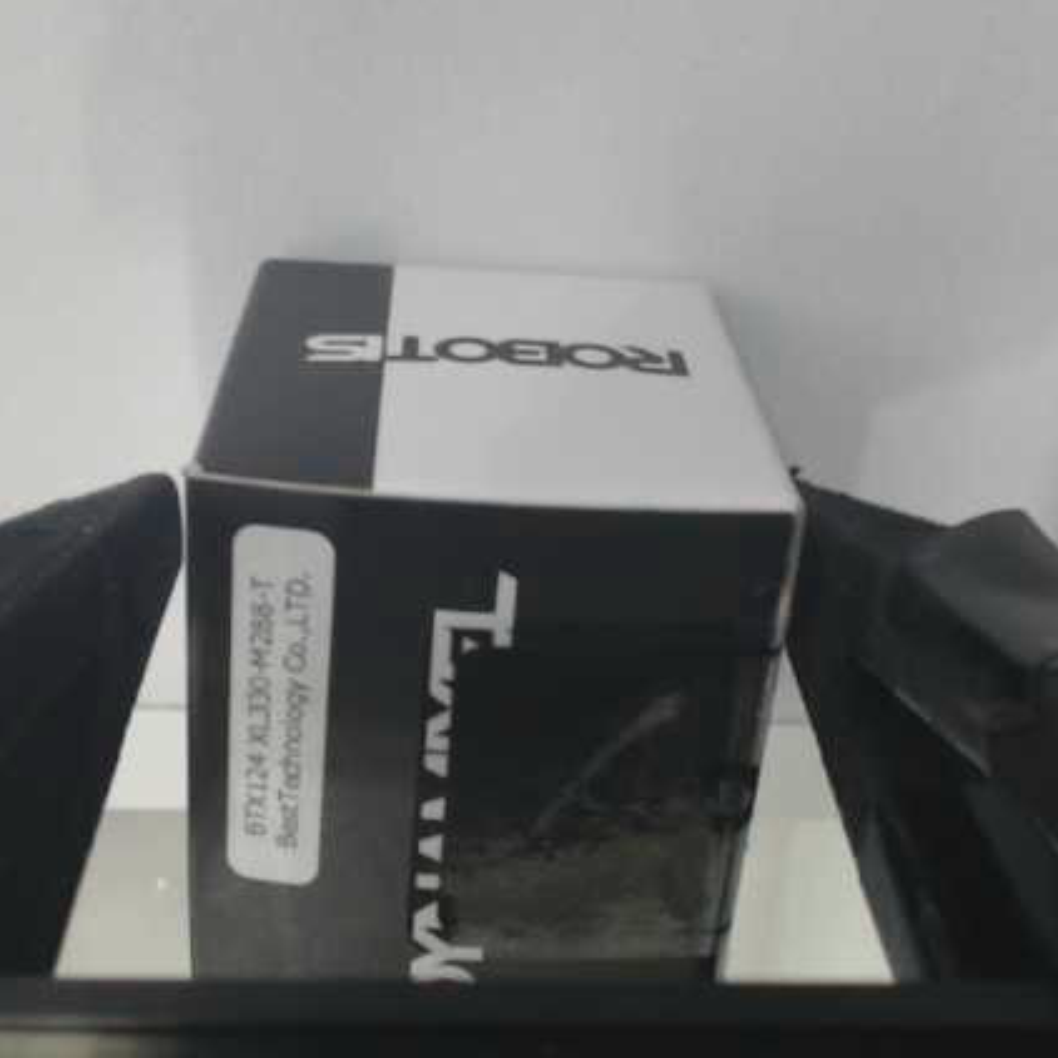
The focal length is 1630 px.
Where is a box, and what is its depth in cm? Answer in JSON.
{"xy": [495, 505], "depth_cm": 12.3}
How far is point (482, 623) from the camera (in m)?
0.127
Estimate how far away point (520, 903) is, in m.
0.140
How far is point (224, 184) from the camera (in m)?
0.165
